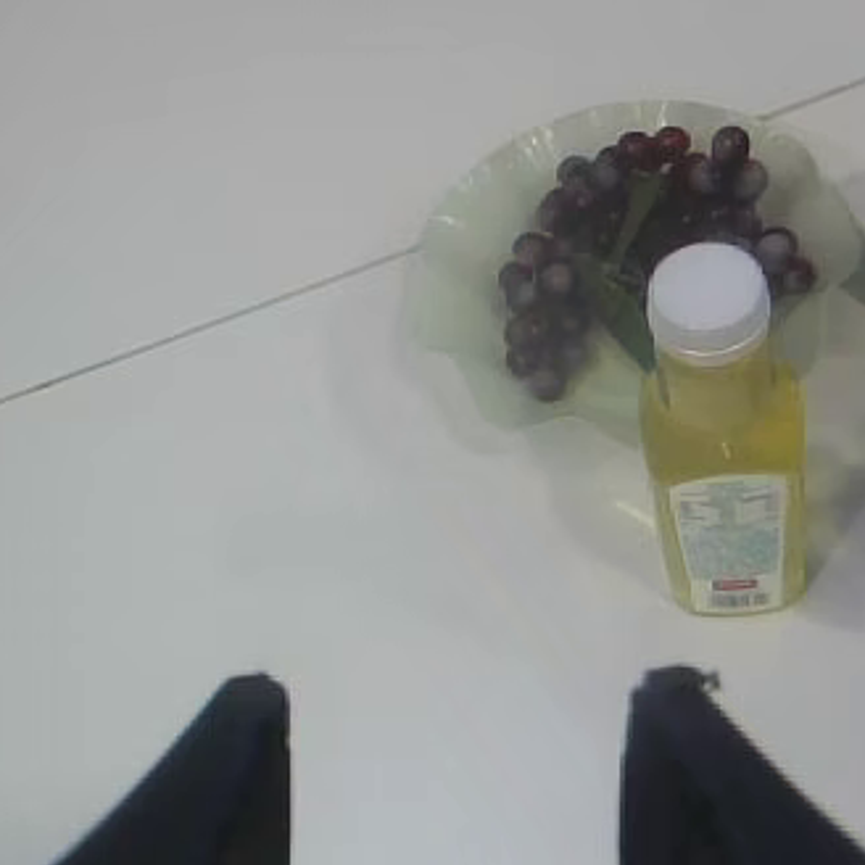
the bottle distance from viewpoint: 18.1 inches
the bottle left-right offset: Right: 3.9 inches
